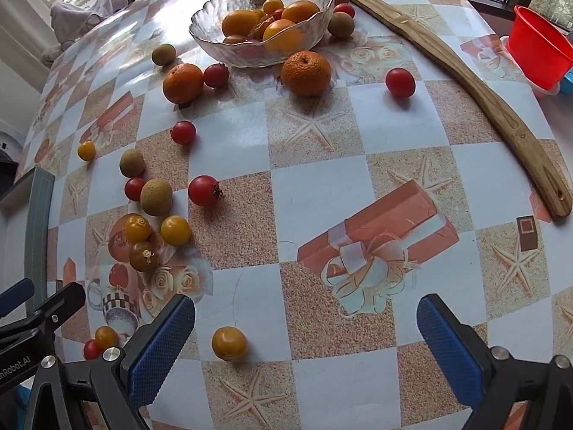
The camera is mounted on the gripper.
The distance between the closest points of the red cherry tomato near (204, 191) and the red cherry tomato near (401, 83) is 14.1 centimeters.
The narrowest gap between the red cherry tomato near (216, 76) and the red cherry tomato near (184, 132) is 4.0 centimeters.
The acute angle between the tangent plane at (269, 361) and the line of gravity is 90°.
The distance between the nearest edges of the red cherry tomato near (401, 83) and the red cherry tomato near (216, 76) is 12.8 centimeters.
